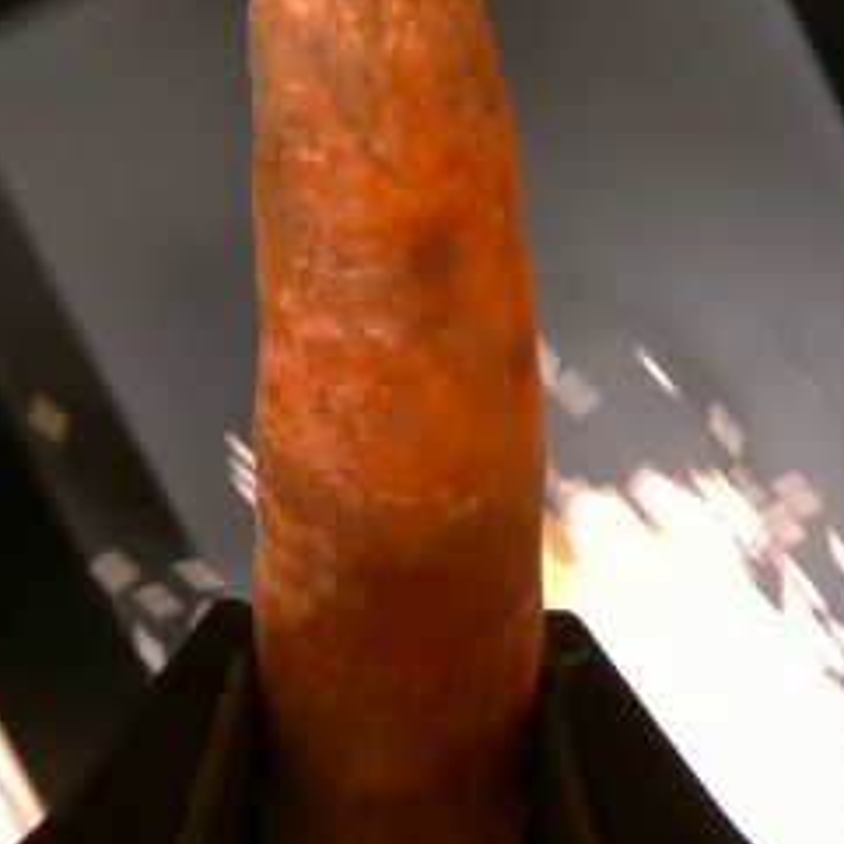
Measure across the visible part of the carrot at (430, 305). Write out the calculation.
True span ≈ 2.0 cm
Edges: (260, 308), (529, 304)
Span in the image = sqrt((529 - 260)^2 + (308 - 304)^2) = 269 px
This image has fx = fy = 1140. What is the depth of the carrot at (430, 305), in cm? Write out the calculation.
Distance = focal length * true span / span in the image = 1140 * 2.0 / 269 = 8.5 cm
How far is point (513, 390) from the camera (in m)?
0.082
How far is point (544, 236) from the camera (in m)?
0.215
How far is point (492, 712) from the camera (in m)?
0.080
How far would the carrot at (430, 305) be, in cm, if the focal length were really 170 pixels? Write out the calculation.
Distance = focal length * true span / span in the image = 170 * 2.0 / 269 = 1.3 cm
